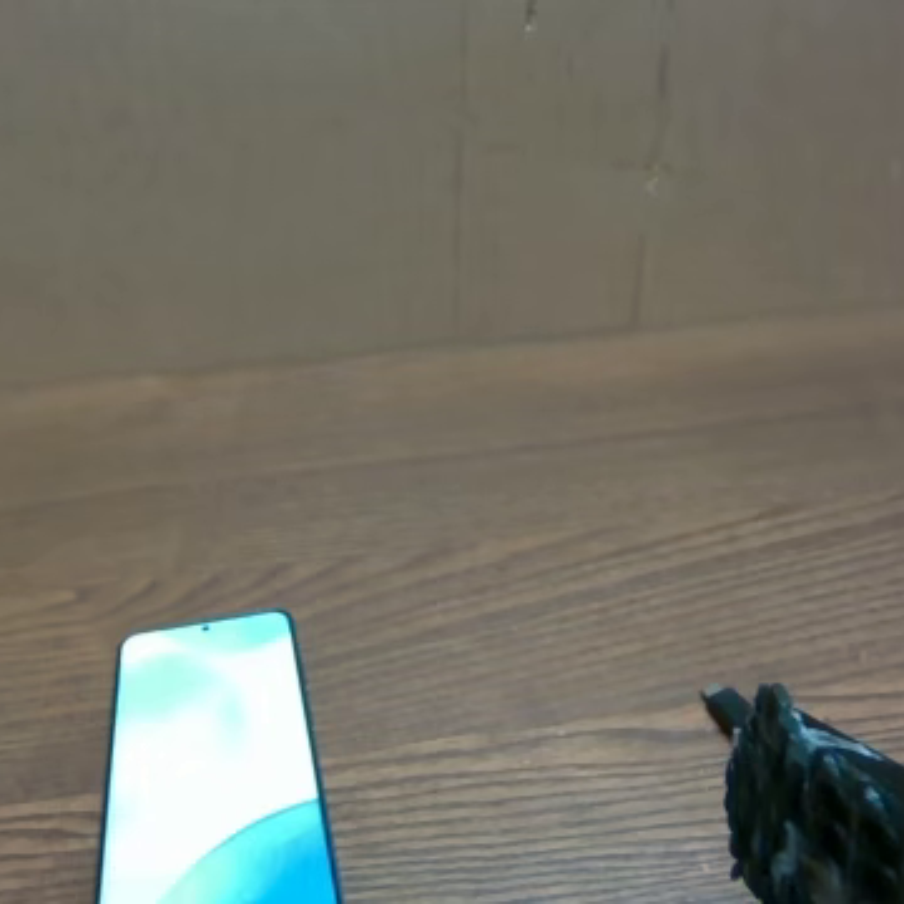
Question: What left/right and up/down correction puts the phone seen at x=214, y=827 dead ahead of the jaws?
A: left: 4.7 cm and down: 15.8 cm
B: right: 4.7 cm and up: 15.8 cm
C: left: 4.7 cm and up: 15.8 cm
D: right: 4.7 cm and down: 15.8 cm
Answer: A: left: 4.7 cm and down: 15.8 cm

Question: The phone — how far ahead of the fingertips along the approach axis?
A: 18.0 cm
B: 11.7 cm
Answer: B: 11.7 cm

